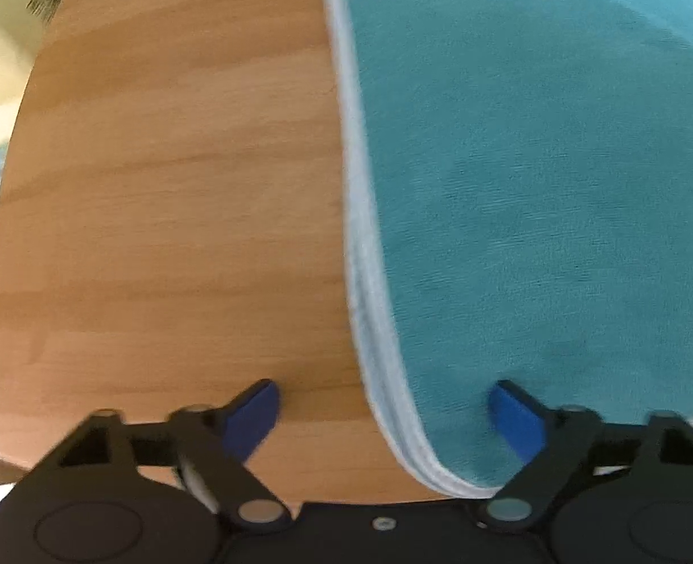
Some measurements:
**What's nearer the camera in this picture, the point at (531, 105) or the point at (294, 531)?**
The point at (294, 531)

**Compute the depth of the point at (83, 242) in camera coordinates.**
About 16.5 centimeters

**i need the depth for the point at (333, 82)**
About 16.5 centimeters

**need distance the point at (294, 531) to the point at (531, 105)**
About 17.2 centimeters

**Let me know the depth of the point at (50, 164).**
About 17.3 centimeters

**What's the depth of the point at (50, 219) in this frame?**
About 16.9 centimeters

